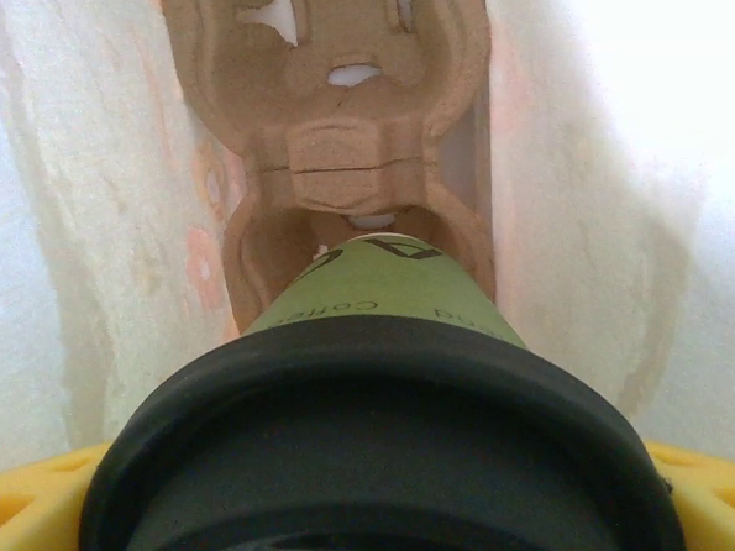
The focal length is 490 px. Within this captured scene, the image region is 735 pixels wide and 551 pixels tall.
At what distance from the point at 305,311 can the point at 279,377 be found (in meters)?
0.024

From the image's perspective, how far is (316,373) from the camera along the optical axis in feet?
0.198

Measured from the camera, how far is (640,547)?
0.230 feet

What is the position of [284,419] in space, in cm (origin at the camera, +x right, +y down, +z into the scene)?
(-1.0, 1.8, 6.1)

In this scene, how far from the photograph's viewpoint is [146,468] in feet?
0.216

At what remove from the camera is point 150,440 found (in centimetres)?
6.3

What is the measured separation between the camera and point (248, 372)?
0.061 m

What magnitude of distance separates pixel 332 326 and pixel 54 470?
0.051 metres

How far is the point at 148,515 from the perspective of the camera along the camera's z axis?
0.060 m

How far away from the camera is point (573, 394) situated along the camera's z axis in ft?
0.206

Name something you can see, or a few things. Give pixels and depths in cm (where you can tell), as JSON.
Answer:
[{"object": "brown pulp carrier", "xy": [331, 80]}, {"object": "takeout coffee", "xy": [379, 305]}, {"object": "black lid", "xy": [369, 408], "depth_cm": 6.0}]

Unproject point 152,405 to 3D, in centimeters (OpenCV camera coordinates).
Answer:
(-2.8, 1.7, 6.3)

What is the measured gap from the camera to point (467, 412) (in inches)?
2.46

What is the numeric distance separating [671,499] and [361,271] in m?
0.066
